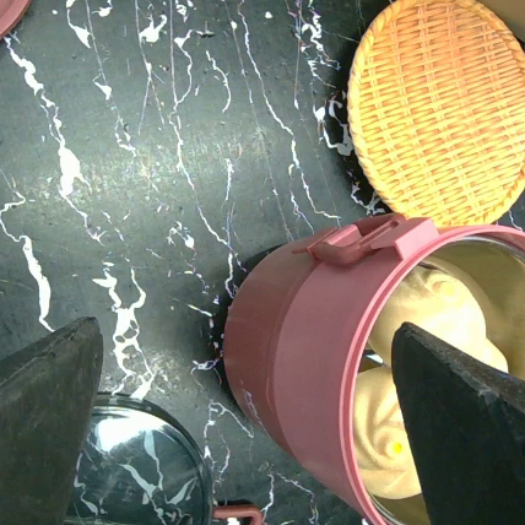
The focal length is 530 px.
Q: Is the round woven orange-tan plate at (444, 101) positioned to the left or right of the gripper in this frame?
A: right
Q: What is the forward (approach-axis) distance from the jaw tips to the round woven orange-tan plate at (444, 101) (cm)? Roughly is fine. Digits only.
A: 27
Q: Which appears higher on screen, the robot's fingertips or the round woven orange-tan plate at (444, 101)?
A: the round woven orange-tan plate at (444, 101)
